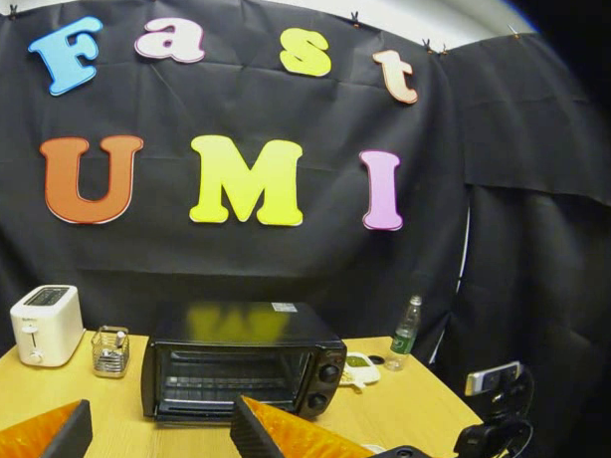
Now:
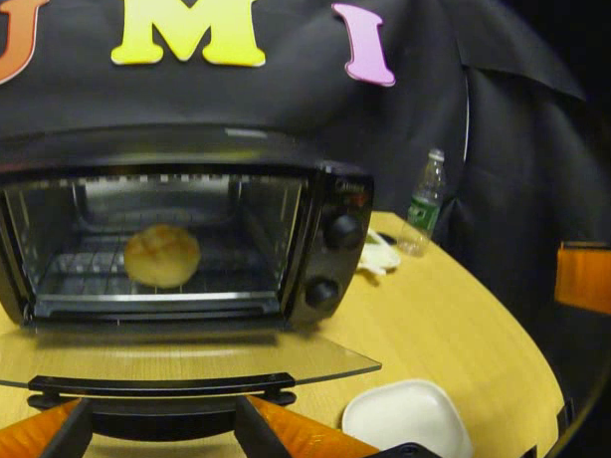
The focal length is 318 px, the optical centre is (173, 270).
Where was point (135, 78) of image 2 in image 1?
[206, 232]
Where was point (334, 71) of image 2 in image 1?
[354, 224]
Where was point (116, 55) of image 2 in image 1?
[194, 214]
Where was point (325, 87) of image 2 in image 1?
[346, 239]
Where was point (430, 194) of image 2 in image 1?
[409, 328]
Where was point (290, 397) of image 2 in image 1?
hidden
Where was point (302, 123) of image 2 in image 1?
[325, 270]
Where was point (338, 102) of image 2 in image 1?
[356, 249]
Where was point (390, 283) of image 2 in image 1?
[370, 391]
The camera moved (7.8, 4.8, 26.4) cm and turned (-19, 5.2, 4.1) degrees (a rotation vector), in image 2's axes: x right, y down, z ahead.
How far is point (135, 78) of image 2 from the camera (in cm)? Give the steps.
Match in image 1: (206, 232)
Lens distortion: too large to triangulate
Estimated depth ≈ 53.5 cm
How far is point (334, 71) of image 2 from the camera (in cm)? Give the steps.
Match in image 1: (354, 224)
Lens distortion: too large to triangulate
Estimated depth ≈ 51.7 cm
